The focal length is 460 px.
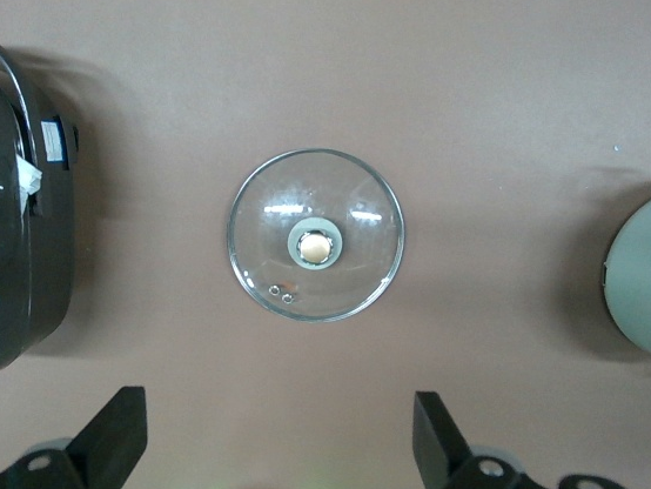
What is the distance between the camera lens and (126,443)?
134mm

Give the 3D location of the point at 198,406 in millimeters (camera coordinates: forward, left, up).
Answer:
(670, 190, -241)

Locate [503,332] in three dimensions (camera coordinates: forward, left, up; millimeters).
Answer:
(662, -255, -126)

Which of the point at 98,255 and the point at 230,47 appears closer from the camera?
the point at 230,47

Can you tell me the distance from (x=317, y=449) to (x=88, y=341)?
376 mm

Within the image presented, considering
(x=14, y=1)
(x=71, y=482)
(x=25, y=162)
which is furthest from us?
(x=14, y=1)

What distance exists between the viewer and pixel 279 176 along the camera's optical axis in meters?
0.607

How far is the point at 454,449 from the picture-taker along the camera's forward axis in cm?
11.8

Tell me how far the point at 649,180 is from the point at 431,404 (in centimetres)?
64.8

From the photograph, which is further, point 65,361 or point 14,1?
point 65,361

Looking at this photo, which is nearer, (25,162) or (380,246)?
(25,162)

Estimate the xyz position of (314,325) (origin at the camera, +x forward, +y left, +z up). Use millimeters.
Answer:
(652, 16, -115)

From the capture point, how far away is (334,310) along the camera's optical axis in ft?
2.116

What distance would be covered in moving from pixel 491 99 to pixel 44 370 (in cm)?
73.6

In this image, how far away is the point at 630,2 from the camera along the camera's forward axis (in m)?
0.583

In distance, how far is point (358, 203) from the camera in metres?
0.617

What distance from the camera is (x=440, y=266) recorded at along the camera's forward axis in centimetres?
64.0

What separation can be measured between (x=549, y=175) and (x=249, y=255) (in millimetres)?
420

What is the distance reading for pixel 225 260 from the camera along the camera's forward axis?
0.629 meters

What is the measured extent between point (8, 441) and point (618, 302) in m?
0.897

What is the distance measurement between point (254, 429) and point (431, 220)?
404 mm

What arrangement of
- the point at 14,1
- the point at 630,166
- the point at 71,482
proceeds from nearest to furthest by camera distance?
the point at 71,482
the point at 14,1
the point at 630,166

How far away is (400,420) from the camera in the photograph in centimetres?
68.5
